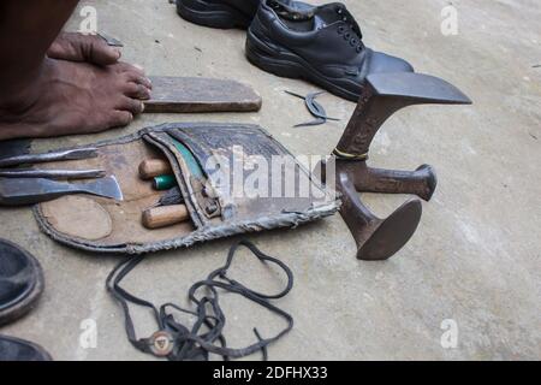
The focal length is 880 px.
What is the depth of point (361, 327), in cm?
82.9
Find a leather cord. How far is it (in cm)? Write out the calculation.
Position in the image: (201, 313)
Edges: (124, 315), (287, 313)
Size in pixels = √((287 - 124)² + (315 - 313)²) = 163 px
Physical size ≈ 14.7 cm
Depth = focal length × physical size / size in pixels = 880 × 14.7 / 163 = 79.4 cm
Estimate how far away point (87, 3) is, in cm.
123.6
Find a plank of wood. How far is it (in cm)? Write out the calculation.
Position in the image: (201, 95)
Edges: (152, 94), (260, 98)
Size in pixels = √((260 - 152)² + (98 - 94)²) = 108 px
Physical size ≈ 13.2 cm
Depth = focal length × physical size / size in pixels = 880 × 13.2 / 108 = 107.6 cm
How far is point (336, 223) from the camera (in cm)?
93.6
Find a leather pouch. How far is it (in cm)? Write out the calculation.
Position in the image: (197, 185)
Edges: (34, 209), (330, 190)
Size in pixels = √((330 - 34)² + (209 - 190)²) = 297 px
Physical size ≈ 30.0 cm
Depth = focal length × physical size / size in pixels = 880 × 30.0 / 297 = 88.9 cm
